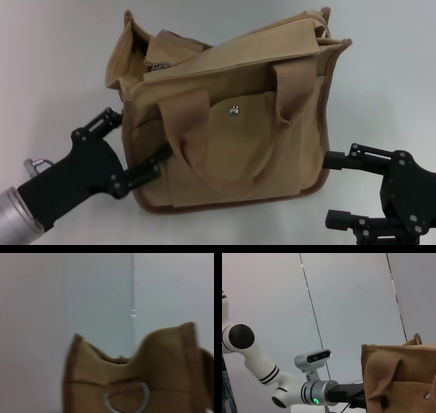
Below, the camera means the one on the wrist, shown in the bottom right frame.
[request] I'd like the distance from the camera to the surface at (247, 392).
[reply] Looks like 89.2 centimetres.
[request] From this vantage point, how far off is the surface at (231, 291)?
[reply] The depth is 86.6 centimetres.
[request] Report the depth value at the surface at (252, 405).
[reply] Somewhere near 89.5 centimetres.
